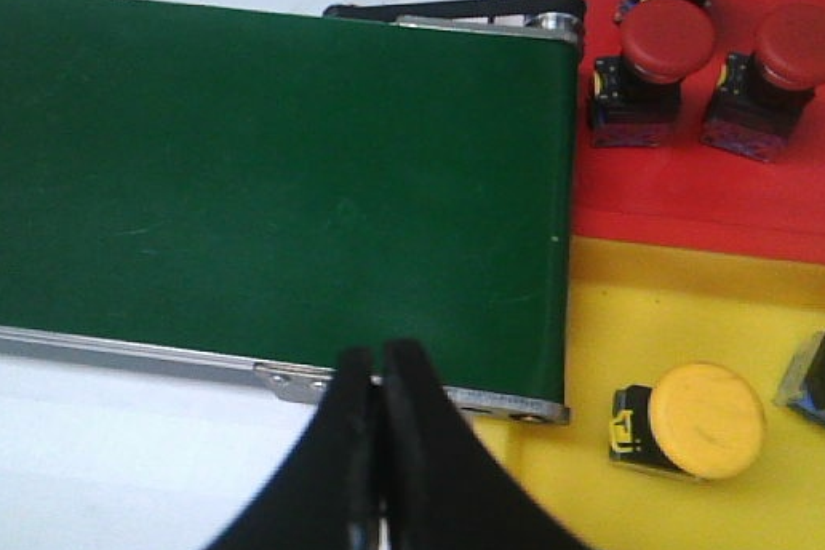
Q1. Gripper vs the cap at pixel 707,419 in the camera picture: move up or move down to point straight at it?
A1. Down

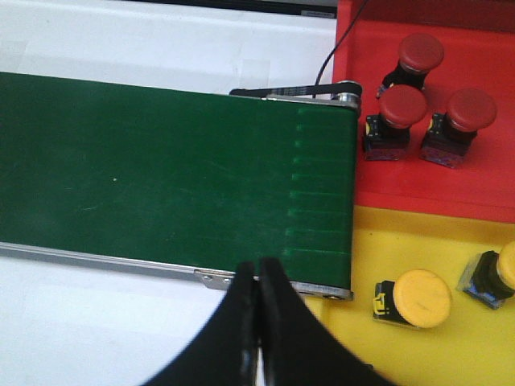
Q2. Gripper vs the yellow tray at pixel 469,351 in the camera picture: move up or move down to point straight at it?
A2. Down

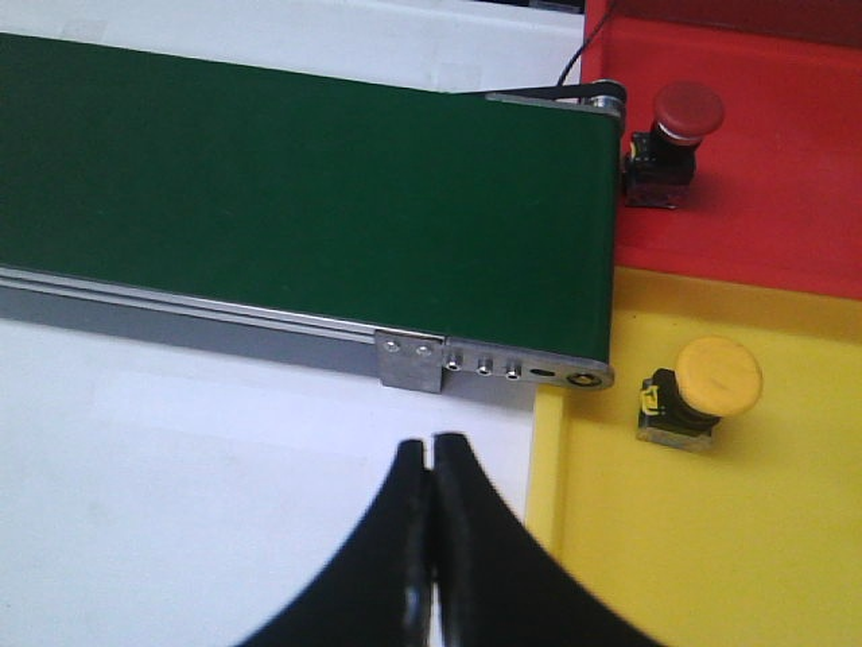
Q3. Gripper vs the yellow tray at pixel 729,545 in the camera picture: move up or move down to point straight at it?
A3. Down

